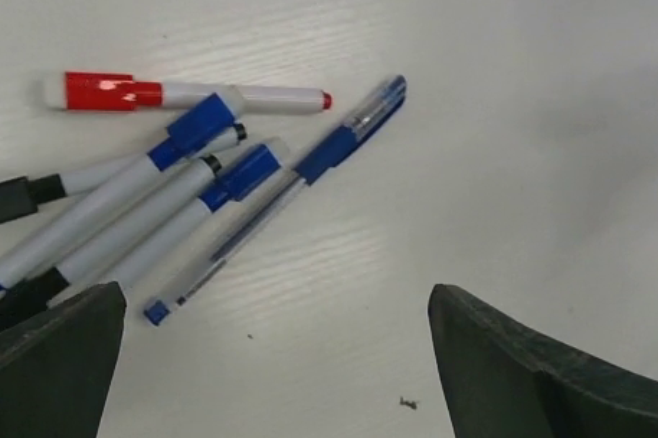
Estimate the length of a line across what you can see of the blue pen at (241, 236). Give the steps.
Physical size ≈ 14.7 cm
Edge pixels: (152, 320), (405, 83)
Size in pixels = √((405 - 152)² + (320 - 83)²) = 347 px
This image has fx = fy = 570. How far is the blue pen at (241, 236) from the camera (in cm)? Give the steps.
Distance from the camera = focal length × physical size / size in pixels = 570 × 14.7 / 347 = 24.1 cm
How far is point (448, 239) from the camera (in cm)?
27.6
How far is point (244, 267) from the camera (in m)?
0.234
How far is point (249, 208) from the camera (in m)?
0.232
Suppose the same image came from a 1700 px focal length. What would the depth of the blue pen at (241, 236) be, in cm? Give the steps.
Distance from the camera = focal length × physical size / size in pixels = 1700 × 14.7 / 347 = 72.0 cm
